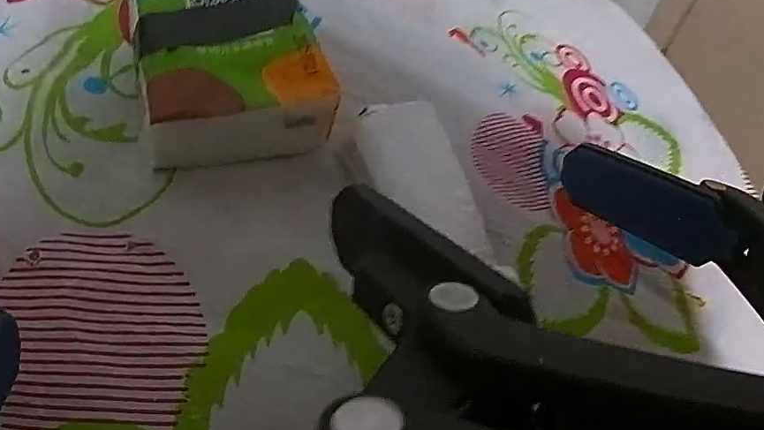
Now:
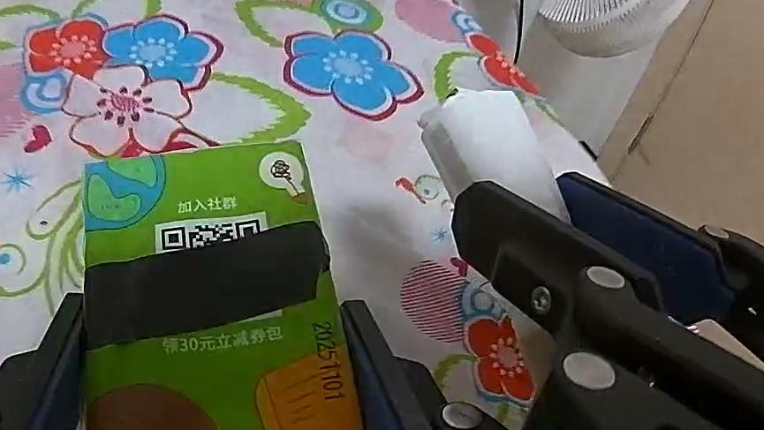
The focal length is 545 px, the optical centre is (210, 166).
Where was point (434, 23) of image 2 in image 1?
out of view
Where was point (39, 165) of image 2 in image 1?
[23, 14]
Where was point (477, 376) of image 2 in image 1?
[570, 252]
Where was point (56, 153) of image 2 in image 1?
[45, 1]
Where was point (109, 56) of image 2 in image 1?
out of view
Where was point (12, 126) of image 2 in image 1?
out of view
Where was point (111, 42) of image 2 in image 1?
out of view
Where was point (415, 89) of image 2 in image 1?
out of view
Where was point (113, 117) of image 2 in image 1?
out of view
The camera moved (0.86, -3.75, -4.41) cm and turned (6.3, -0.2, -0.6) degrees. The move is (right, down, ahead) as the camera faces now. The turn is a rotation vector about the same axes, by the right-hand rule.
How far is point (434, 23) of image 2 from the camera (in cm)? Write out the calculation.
In image 1: out of view, so can't triangulate
Depth ≈ 34.5 cm
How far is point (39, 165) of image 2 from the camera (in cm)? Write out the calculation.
In image 1: (23, 14)
Lens distortion: too large to triangulate
Depth ≈ 24.9 cm
